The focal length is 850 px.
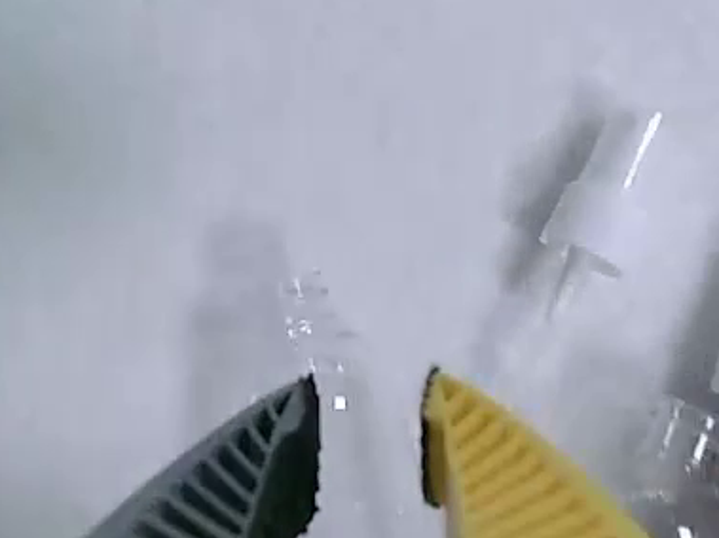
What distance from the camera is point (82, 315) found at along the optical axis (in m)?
0.229

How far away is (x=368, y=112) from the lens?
0.767ft

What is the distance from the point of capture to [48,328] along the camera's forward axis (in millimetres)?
229

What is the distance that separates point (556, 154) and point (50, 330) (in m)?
0.144

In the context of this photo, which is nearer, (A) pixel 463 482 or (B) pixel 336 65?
(A) pixel 463 482

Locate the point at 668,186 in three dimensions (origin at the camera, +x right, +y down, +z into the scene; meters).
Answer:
(0.085, -0.023, 0.235)

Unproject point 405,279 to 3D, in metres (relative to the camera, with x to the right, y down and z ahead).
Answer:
(0.012, 0.003, 0.232)

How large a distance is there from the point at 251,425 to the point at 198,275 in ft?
0.386

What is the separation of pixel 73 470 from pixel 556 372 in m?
0.131

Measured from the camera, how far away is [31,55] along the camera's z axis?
9.15 inches

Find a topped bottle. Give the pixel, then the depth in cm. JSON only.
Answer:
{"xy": [596, 220], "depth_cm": 23.3}

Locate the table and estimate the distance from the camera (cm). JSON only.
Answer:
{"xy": [50, 80], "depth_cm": 23.2}

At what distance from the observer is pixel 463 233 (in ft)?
0.764

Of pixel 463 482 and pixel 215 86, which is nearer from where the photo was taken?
pixel 463 482

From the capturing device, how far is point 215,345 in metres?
0.230

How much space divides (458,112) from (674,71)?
0.062m

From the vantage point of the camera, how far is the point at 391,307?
23.1 cm

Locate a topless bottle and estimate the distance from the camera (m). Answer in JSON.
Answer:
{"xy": [310, 319], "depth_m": 0.231}

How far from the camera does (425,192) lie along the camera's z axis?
233 mm
